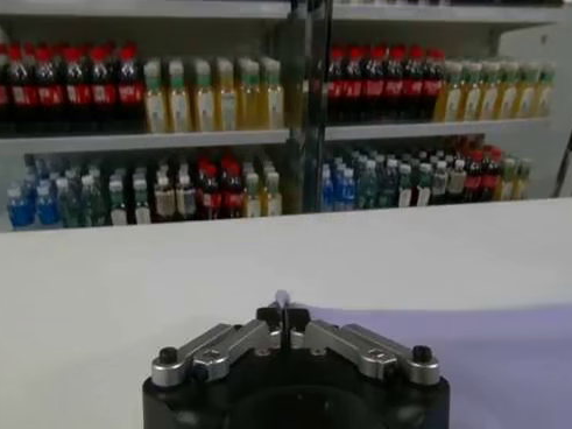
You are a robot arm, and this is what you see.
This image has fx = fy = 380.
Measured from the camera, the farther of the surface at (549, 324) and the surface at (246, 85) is the surface at (246, 85).
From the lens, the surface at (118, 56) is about 101.4 cm away.
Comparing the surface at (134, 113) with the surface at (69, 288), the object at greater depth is the surface at (134, 113).
